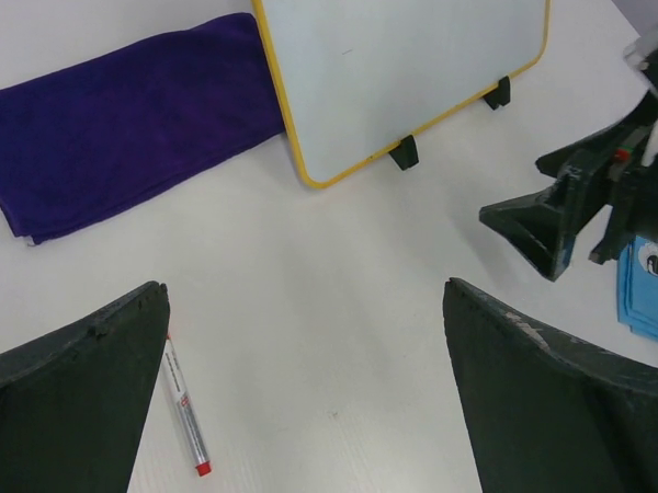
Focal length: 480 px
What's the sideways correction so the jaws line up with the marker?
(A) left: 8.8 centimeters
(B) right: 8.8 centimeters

(A)

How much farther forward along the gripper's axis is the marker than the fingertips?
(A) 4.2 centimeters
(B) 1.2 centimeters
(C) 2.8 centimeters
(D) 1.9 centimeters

(A)

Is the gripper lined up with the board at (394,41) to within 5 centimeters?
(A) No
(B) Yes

(A)

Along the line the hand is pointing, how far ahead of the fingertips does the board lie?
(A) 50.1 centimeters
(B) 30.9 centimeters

(B)

